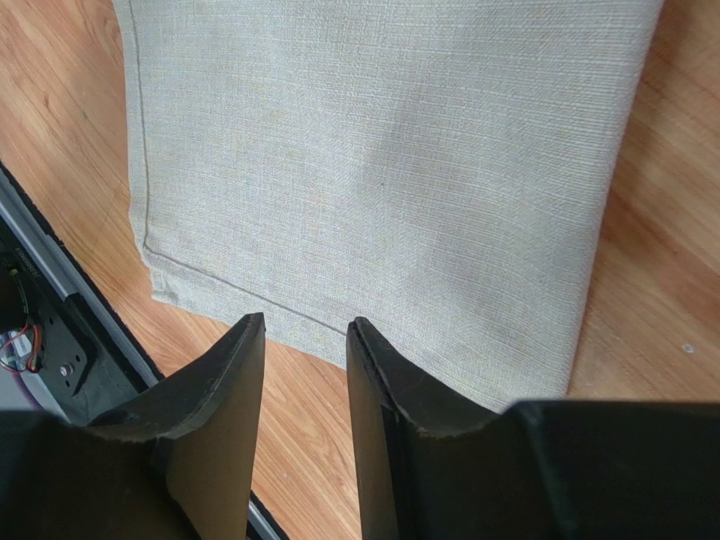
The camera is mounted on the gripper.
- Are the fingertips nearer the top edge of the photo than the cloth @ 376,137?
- no
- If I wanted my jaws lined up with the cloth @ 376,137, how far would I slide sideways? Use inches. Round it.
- 1 in to the right
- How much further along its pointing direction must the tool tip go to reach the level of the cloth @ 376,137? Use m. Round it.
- 0.09 m
